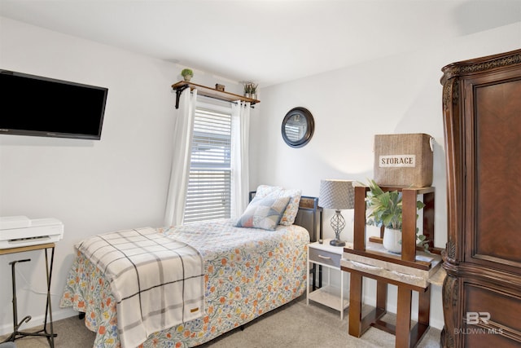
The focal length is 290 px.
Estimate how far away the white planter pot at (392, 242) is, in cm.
224.4
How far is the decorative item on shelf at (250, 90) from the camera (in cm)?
373.2
